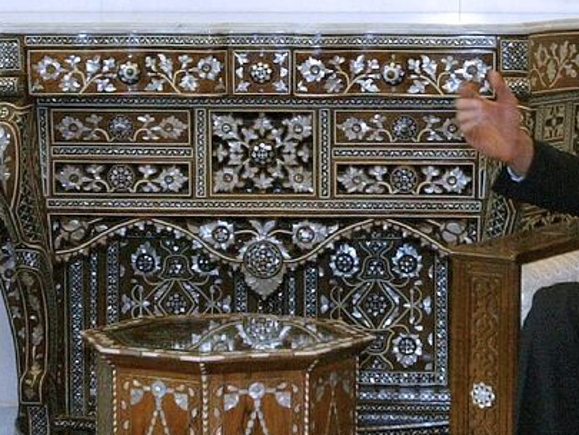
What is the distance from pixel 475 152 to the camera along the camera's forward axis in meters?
3.95

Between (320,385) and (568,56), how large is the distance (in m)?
1.11

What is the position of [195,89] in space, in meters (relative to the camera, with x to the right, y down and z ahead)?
(-0.21, -0.29, 3.89)

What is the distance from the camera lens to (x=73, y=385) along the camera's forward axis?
4.24m

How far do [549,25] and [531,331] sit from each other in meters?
1.08

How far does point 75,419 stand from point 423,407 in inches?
33.1

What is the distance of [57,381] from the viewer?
13.8 ft

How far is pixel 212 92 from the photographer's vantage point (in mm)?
3897

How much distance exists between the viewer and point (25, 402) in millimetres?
4158

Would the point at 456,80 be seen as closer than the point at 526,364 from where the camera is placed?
No

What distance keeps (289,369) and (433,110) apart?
3.00ft

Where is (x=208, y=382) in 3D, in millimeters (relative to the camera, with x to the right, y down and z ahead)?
(-152, 308, 3233)

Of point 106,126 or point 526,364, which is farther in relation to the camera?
point 106,126

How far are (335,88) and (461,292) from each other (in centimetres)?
81

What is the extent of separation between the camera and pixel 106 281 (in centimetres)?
429

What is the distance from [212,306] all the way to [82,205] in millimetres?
498

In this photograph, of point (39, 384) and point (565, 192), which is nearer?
point (565, 192)

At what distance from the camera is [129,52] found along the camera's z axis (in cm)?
388

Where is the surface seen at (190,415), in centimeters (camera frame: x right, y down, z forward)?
(-18, 37, 325)

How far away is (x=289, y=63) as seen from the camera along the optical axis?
12.7 feet

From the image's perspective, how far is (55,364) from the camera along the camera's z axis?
4182 millimetres
